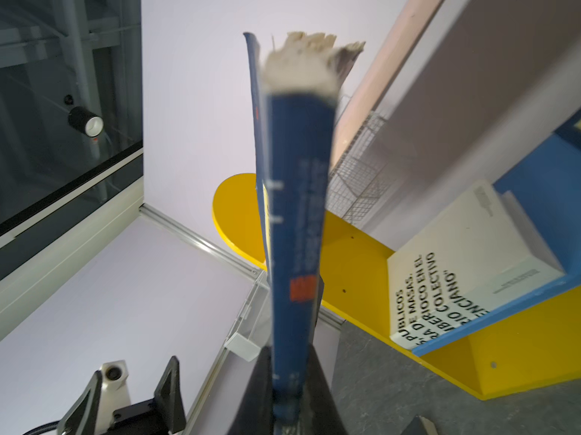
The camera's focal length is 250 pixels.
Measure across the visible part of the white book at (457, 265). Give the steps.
Actual span: about 15.2 cm
Edges: (434, 218), (482, 315)
Span in the image = sqrt((482 - 434)^2 + (315 - 218)^2) = 108 px
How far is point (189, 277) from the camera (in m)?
0.957
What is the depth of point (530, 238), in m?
0.279
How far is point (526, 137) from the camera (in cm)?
50.0
